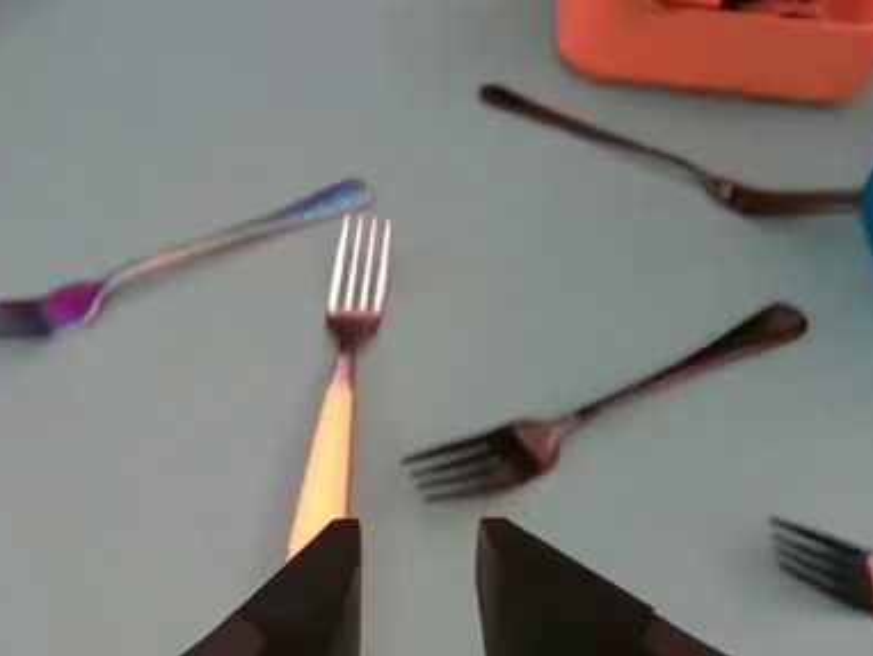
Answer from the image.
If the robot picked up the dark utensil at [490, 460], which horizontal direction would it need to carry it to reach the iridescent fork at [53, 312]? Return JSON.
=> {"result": "left"}
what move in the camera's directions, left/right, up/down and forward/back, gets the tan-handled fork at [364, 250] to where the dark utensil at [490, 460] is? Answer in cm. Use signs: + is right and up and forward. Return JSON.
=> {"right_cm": 4.6, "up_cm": -9.4, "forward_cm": -6.5}
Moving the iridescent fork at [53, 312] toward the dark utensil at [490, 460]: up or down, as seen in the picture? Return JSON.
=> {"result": "down"}
